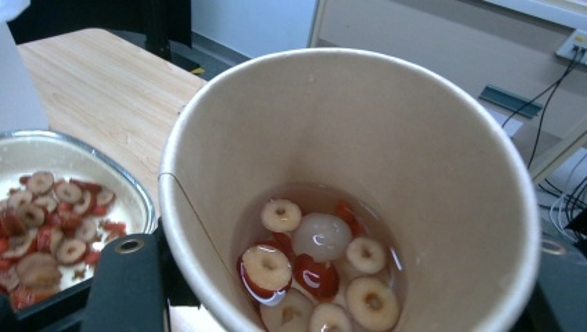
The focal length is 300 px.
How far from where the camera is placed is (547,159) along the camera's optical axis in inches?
49.59

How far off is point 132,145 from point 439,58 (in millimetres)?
1281

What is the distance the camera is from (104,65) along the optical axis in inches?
19.64

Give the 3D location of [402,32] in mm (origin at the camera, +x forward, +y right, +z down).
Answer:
(1277, 471, -574)

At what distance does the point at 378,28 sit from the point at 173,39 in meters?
1.047

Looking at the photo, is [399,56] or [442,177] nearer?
[442,177]

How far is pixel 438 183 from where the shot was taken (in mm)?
94

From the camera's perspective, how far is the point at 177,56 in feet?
5.680

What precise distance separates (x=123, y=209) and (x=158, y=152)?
0.201 meters

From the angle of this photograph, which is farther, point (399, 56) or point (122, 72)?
point (399, 56)

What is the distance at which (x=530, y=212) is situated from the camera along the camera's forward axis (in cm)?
6.2

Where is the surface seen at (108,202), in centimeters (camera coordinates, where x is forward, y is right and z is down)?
(19.5, -12.0, 2.4)

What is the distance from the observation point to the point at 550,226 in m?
1.316

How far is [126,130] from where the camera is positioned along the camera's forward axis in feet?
1.312

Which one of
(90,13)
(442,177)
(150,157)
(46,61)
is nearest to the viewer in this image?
(442,177)

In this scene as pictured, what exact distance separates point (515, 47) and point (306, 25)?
2.876 feet

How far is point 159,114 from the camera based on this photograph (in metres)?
0.437

